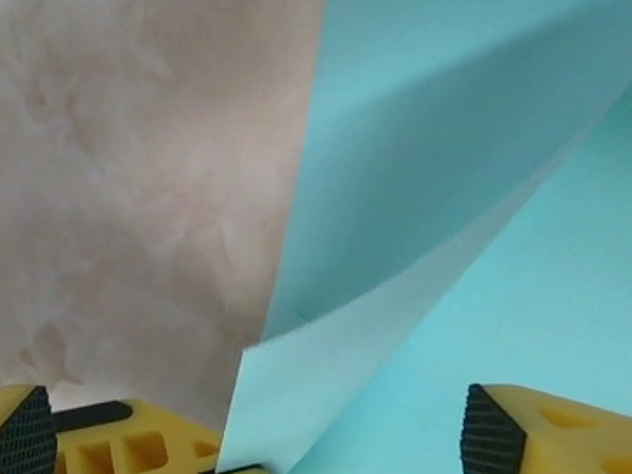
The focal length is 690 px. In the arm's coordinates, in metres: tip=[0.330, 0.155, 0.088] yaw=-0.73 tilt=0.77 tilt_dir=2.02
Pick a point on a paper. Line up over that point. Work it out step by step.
Paper: pixel (466, 75)
Going straight down, the gripper lands at: (495, 271)
Error right in the picture ≈ -0.008 m
Error up in the picture ≈ 0.042 m
Picture right, in the arm's axes = (cos(yaw), sin(yaw)) = (cos(-0.73), sin(-0.73)) = (0.745, -0.667)
Picture up, in the arm's axes = (-sin(yaw), cos(yaw)) = (0.667, 0.745)
Move = error right × picture right + error up × picture up = -0.008 × (0.745, -0.667) + 0.042 × (0.667, 0.745) = (0.022, 0.037) m
Target = tip + move = (0.330, 0.155) + (0.022, 0.037) = (0.352, 0.192) m
Length of the move = √(0.022² + 0.037²) = 0.043 m
Lined up to begin with (within 0.02 m)? 0.043 ≥ 0.02, so no
